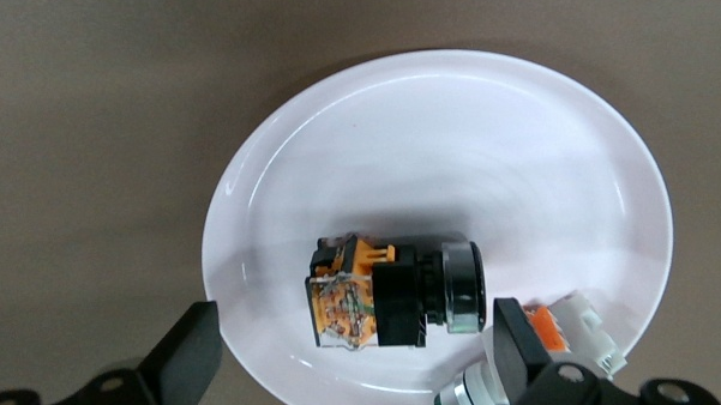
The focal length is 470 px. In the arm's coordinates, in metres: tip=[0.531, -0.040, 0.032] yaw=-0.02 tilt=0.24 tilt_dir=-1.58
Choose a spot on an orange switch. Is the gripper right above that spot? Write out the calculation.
Orange switch: at (390, 289)
Where the gripper would land: (357, 287)
Gap right in the picture ≈ 0.013 m
Gap up in the picture ≈ -0.001 m
Picture right, in the arm's axes = (cos(yaw), sin(yaw)) = (cos(-0.02), sin(-0.02)) = (1.000, -0.020)
Picture up, in the arm's axes = (-sin(yaw), cos(yaw)) = (0.020, 1.000)
Move = gap right × picture right + gap up × picture up = 0.013 × (1.000, -0.020) + (-0.001) × (0.020, 1.000) = (0.013, -0.001) m
Target = tip + move = (0.531, -0.040) + (0.013, -0.001) = (0.544, -0.041) m
Length of the move = √(0.013² + (-0.001)²) = 0.013 m
Lined up (within 0.02 m)? 0.013 < 0.02, so yes
